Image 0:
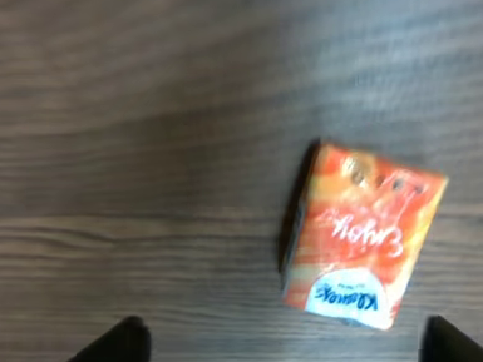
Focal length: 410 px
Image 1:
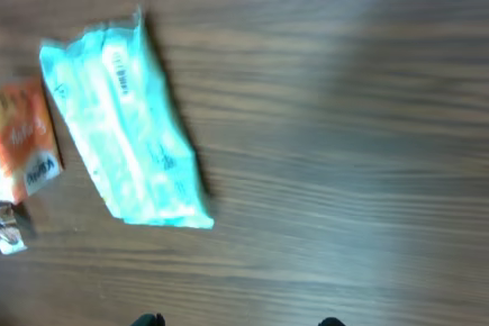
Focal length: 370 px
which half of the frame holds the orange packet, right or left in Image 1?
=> Left
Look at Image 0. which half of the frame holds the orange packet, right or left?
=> Right
